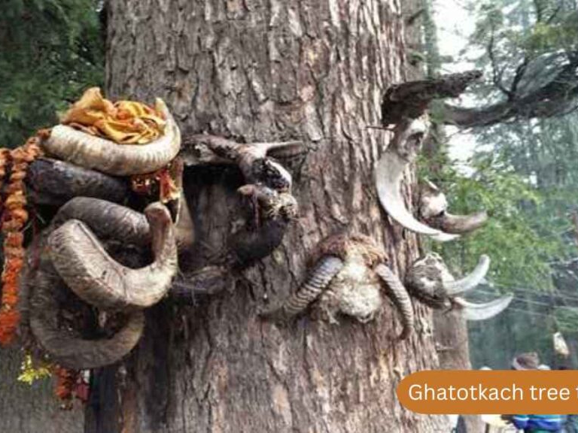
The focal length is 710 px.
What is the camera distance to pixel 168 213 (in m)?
1.11

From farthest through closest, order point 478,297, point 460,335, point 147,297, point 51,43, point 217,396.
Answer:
point 478,297
point 460,335
point 51,43
point 217,396
point 147,297

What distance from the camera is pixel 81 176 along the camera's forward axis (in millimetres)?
1120

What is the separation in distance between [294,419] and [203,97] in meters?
0.64

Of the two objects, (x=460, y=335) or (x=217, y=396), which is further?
(x=460, y=335)

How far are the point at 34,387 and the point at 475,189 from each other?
3.77 metres

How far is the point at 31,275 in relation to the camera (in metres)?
1.15

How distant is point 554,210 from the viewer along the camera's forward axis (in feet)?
51.4

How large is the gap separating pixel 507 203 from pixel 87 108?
19.0ft

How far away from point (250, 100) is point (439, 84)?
1.22ft

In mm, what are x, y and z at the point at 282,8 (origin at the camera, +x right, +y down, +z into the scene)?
(-13, -427, 1454)

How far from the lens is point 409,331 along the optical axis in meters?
1.36

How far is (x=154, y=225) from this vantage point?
1.12 meters

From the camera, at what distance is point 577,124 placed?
31.2 feet

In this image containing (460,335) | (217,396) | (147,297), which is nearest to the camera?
(147,297)

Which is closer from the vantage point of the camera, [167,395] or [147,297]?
[147,297]

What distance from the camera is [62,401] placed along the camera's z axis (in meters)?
1.40

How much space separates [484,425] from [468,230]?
6.24m

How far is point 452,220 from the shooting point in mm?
1550

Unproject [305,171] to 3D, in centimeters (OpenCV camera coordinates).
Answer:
(3, -9, 138)

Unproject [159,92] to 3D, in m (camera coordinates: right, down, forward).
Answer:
(-0.26, -0.25, 1.45)

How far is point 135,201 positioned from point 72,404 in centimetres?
52

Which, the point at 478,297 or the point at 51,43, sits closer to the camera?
the point at 51,43
